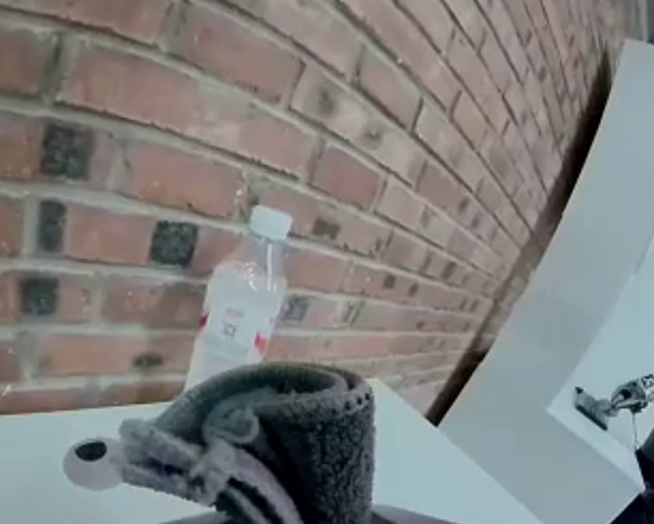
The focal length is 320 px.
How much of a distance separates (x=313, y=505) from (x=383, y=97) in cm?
41.6

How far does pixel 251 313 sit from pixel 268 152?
0.531 ft

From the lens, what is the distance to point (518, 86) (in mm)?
569

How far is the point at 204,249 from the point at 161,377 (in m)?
0.154

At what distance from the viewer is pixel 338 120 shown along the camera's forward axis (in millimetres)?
355

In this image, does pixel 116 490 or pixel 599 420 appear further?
pixel 599 420

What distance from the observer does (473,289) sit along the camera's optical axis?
2.627 ft

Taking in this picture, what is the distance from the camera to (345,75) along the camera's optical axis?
1.110ft

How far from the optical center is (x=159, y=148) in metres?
0.249

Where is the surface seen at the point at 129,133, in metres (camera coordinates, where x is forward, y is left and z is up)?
(0.230, 0.149, 0.107)

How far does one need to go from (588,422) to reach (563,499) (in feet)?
1.018

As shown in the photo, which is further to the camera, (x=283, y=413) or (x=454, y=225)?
(x=454, y=225)

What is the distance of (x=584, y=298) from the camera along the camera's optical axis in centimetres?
77.0

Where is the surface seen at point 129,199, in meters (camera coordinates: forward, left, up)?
(0.246, 0.160, 0.058)

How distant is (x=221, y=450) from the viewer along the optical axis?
0.057m

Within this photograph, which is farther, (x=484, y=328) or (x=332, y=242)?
(x=484, y=328)

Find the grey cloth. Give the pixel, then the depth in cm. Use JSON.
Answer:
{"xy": [281, 465], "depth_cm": 5.8}

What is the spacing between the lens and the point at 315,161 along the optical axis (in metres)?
0.355
